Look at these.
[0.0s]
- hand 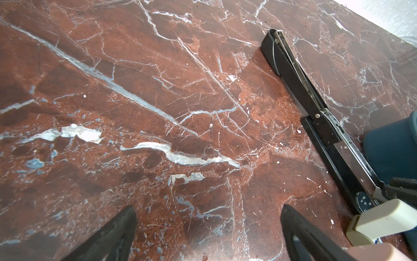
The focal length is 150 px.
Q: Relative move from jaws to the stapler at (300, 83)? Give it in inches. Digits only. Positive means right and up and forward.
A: (+5, +2, +6)
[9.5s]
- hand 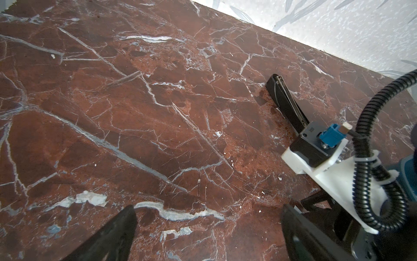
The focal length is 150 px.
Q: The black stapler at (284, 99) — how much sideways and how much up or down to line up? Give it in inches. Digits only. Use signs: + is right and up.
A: (+6, +0)
